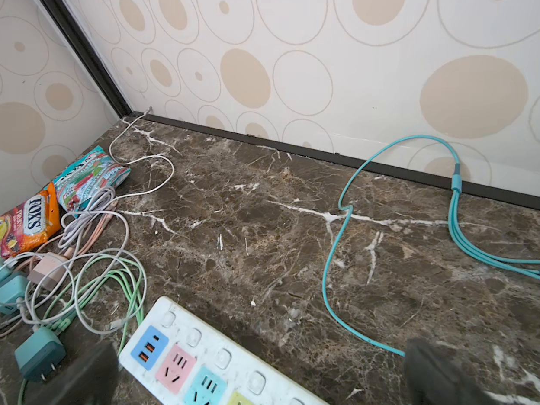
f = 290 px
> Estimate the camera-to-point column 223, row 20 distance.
43.9 cm
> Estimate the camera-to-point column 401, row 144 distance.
43.6 cm
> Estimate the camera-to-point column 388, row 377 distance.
28.7 cm
